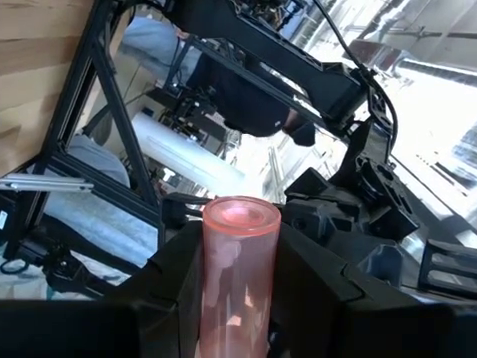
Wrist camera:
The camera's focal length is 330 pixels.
Question: How close are the fingertips to the pink translucent medicine bottle at pixel 238,268, distance-wise?
a. 2cm b. 1cm
Answer: a

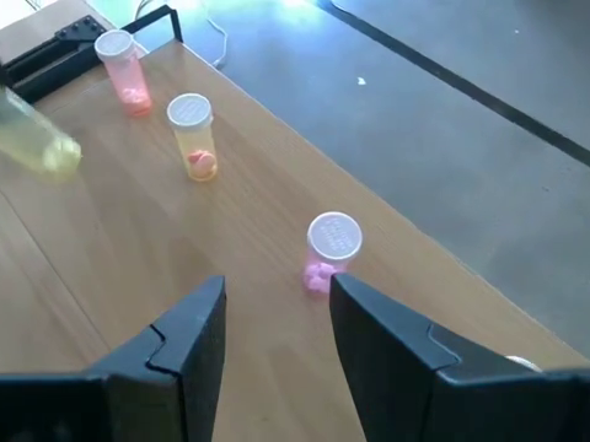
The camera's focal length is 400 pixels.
Question: How close are the fingertips to the pink bottle at pixel 124,71, distance-wise?
a. 38cm b. 58cm c. 16cm d. 24cm
Answer: d

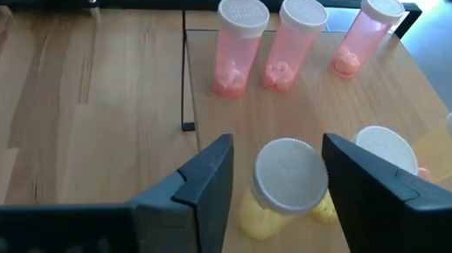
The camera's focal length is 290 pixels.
Question: How close are the fingertips to the white-capped yellow bottle at pixel 288,179, distance-wise? No need to be exact.
Answer: 2cm.

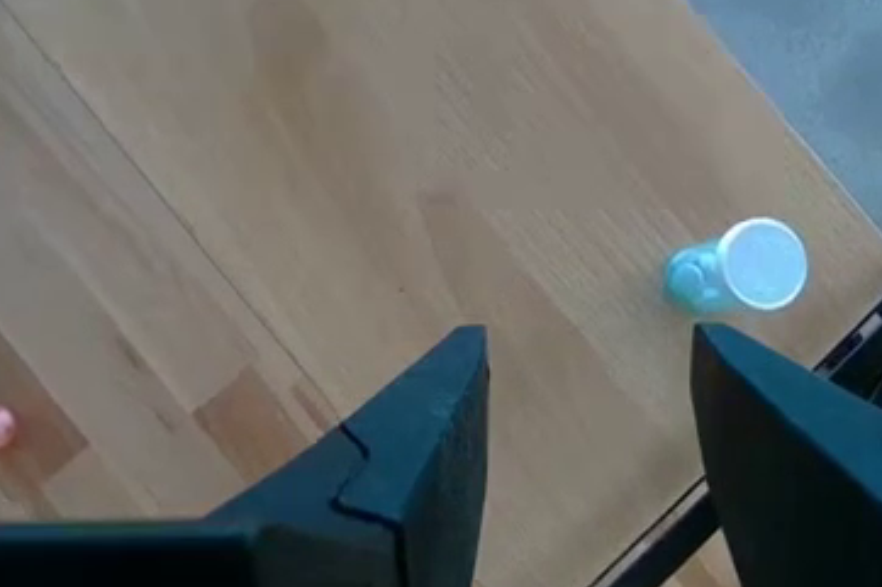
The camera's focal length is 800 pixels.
Question: How close are the fingertips to the pale green bottle at pixel 737,269, distance-wise?
a. 13cm b. 9cm c. 6cm
Answer: a

